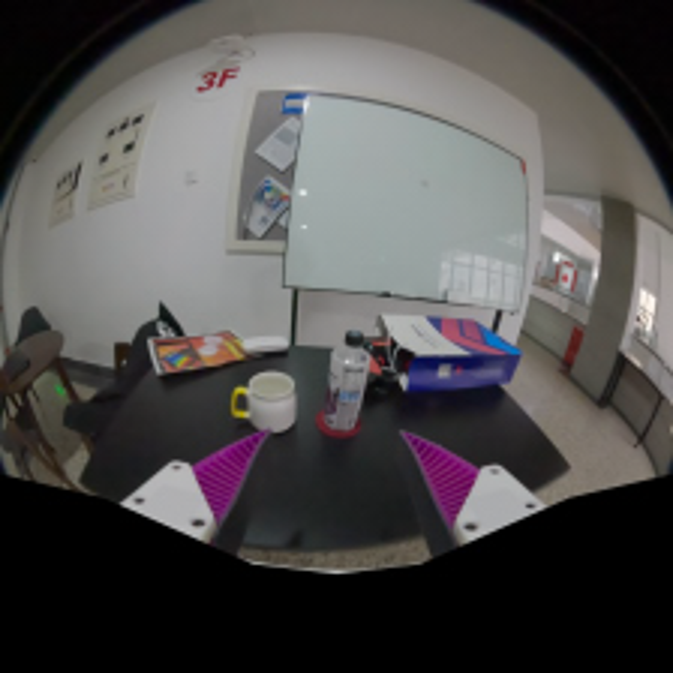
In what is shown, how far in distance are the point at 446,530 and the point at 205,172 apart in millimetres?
1640

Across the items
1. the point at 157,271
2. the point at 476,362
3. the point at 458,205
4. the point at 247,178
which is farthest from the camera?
the point at 157,271

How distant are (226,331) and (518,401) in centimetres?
237.8

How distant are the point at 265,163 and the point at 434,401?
135.1 cm

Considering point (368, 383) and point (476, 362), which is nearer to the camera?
point (368, 383)

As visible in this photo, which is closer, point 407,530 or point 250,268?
point 407,530

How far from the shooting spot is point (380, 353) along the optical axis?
0.71 metres

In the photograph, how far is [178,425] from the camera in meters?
0.41

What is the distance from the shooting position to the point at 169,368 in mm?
561

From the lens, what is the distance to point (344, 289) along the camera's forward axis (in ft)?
3.40

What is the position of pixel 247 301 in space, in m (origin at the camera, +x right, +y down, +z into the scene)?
(-0.515, -0.195, 1.453)

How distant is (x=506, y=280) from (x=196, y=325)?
1.77 m

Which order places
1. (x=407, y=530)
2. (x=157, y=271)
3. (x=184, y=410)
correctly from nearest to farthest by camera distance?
1. (x=407, y=530)
2. (x=184, y=410)
3. (x=157, y=271)

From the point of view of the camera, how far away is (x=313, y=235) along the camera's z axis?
0.96 metres

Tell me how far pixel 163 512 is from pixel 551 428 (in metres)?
2.49

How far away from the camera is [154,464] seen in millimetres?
313

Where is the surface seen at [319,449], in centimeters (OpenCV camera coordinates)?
(-3.0, 19.8, 42.8)

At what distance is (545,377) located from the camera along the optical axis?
7.872 feet

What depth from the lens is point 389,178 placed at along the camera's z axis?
0.92m

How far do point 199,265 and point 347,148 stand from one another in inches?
40.18

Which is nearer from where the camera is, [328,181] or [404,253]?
[328,181]

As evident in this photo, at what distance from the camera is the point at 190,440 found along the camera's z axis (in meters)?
0.39

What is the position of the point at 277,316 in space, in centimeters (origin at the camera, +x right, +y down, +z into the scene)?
(-34.5, -10.9, 150.9)
